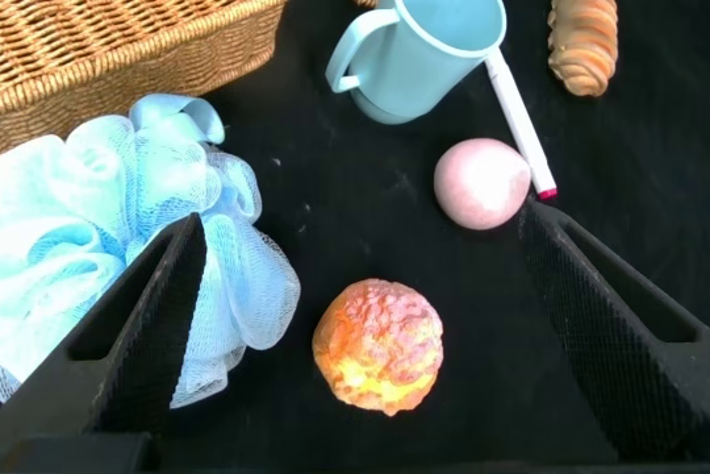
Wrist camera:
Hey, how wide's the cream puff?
Something like 73 mm.
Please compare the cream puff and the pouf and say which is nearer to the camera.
the pouf
